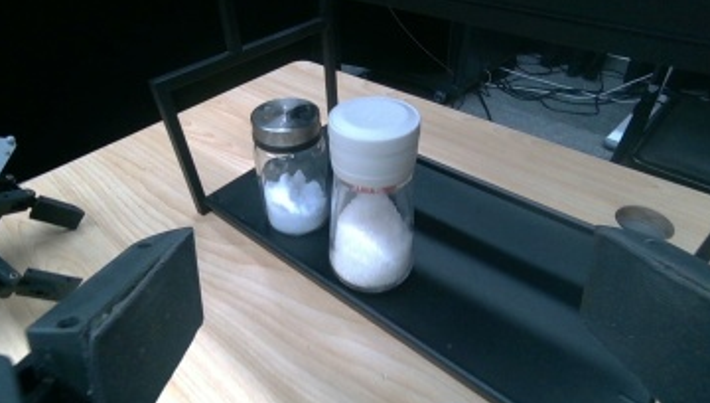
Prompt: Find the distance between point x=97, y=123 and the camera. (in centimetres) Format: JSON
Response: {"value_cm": 102.7}

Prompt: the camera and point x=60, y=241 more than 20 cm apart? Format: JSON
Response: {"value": true}

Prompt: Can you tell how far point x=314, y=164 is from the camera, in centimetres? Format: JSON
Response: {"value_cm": 33.7}

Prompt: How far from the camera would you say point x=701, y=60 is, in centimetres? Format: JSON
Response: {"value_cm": 26.3}

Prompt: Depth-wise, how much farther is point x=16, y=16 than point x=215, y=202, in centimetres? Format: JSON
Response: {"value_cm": 42.6}

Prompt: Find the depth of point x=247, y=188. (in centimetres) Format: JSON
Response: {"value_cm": 42.3}

